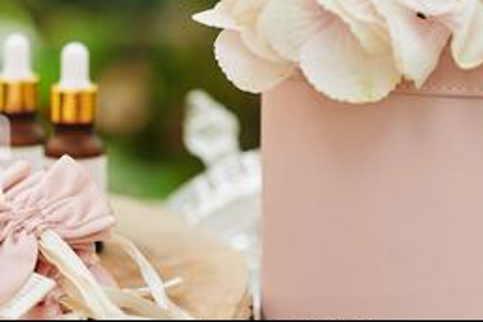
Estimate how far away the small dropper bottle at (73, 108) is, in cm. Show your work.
Edges: (81, 42), (103, 191)
True size ≈ 6.9 cm
Size in pixels = sqrt((103 - 81)^2 + (191 - 42)^2) = 151 px
Focal length ≈ 2180 px
Depth = focal length * true size / size in pixels = 2180 * 6.9 / 151 = 99.6 cm
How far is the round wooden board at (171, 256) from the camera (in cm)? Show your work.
Edges: (105, 248), (250, 314)
True size ≈ 7.1 cm
Size in pixels = sqrt((250 - 105)^2 + (314 - 248)^2) = 159 px
Depth = focal length * true size / size in pixels = 2180 * 7.1 / 159 = 97.3 cm
